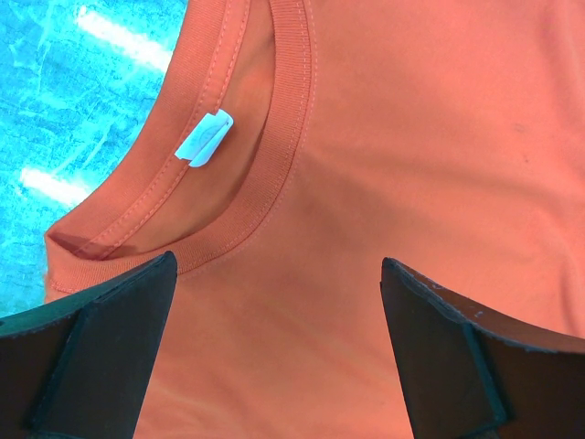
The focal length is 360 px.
Operator: what is distance of the spot at (544, 340) to the camera
Robot: 6.6 centimetres.
Operator: 8.5 centimetres: is the spot at (417, 79) farther than that from the camera? Return a boolean.
Robot: True
Operator: Range to the spot at (21, 108)?
Robot: 16.3 centimetres.
Operator: Quick one: depth of the spot at (526, 319)?
Robot: 28.3 centimetres.
Operator: Relative to the camera, is the spot at (42, 408) farther off than the spot at (469, 250)? Return a boolean.
Robot: False
Operator: Looking at this photo, what's the depth of the spot at (139, 101)?
Robot: 17.5 centimetres.
Operator: Can you estimate how far the spot at (42, 408) is from the spot at (139, 101)?
Robot: 14.3 centimetres.
